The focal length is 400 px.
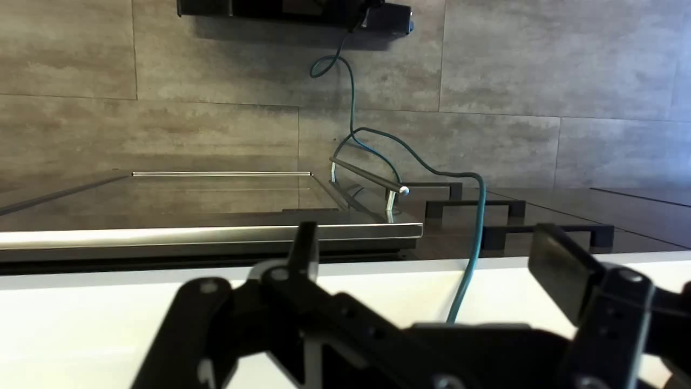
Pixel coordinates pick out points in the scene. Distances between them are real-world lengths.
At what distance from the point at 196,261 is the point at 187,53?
116.9 centimetres

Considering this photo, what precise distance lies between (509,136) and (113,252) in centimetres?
154.9

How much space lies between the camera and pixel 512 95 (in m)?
1.597

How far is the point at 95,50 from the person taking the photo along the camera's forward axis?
1304mm

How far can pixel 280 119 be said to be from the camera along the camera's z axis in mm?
1442

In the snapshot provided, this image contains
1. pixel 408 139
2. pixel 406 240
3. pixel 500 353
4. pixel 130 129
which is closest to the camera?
pixel 500 353

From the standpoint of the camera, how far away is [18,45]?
126.2cm

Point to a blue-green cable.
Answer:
[479, 233]

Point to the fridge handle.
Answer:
[370,175]

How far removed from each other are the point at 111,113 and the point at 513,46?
1.503m

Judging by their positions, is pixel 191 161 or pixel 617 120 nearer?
pixel 191 161

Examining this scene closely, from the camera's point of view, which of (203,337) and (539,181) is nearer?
(203,337)

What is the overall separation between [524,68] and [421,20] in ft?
1.536

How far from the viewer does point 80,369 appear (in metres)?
0.375

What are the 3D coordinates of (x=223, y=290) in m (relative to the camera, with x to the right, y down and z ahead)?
(-0.034, 0.026, 0.107)

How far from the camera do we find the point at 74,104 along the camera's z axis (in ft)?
4.323

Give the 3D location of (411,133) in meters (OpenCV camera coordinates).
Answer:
(0.246, -0.244, 1.542)

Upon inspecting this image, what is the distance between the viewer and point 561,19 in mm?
1581

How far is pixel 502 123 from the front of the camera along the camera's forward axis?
5.275 ft
